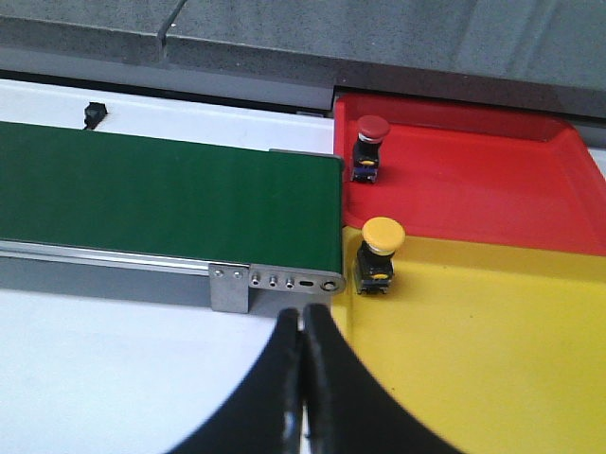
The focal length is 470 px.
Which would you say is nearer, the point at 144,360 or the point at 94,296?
the point at 144,360

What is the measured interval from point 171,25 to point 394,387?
1.639 ft

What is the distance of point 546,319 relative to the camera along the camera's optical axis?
1.475 feet

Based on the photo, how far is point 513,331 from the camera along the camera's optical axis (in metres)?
0.437

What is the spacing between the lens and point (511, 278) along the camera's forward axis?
48.0cm

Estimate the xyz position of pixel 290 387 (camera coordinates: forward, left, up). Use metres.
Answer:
(0.078, 0.002, -0.029)

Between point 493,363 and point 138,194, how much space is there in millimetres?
350

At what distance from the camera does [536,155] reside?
631mm

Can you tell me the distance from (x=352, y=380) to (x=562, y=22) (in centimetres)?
82.4

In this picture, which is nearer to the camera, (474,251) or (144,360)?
(144,360)

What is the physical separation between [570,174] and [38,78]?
72.0 cm

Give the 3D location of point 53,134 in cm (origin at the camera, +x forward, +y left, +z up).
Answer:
(46.6, 24.4, 8.1)

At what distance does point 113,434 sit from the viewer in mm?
348

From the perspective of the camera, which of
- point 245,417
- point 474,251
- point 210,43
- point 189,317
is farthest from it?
point 210,43

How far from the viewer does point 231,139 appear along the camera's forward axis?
1.994 feet

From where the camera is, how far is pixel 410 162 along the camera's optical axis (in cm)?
59.8

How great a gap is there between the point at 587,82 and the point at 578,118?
0.180ft

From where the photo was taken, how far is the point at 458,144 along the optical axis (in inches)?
24.95

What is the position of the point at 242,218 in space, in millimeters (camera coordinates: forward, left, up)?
(416, 51, -3)

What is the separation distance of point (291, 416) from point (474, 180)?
56.3cm

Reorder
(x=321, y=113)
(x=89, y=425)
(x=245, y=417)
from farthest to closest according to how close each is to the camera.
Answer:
(x=321, y=113) > (x=89, y=425) > (x=245, y=417)

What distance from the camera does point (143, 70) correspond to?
628mm

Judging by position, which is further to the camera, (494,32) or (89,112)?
(494,32)
